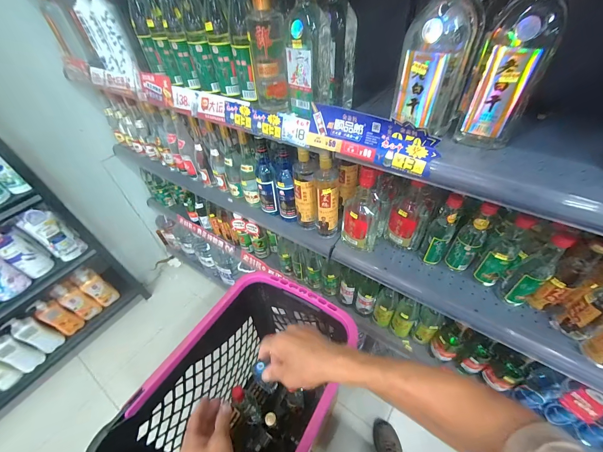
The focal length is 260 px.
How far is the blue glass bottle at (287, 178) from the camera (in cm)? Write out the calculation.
Edge pixels: (280, 144), (288, 220)
Actual size ≈ 22.0 cm
Size in the image = √((288 - 280)² + (220 - 144)²) = 76 px
Depth = focal length × actual size / size in the image = 260 × 22.0 / 76 = 75.3 cm
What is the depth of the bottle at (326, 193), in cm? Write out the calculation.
Edge pixels: (325, 150), (329, 236)
Actual size ≈ 22.4 cm
Size in the image = √((329 - 325)² + (236 - 150)²) = 86 px
Depth = focal length × actual size / size in the image = 260 × 22.4 / 86 = 67.7 cm
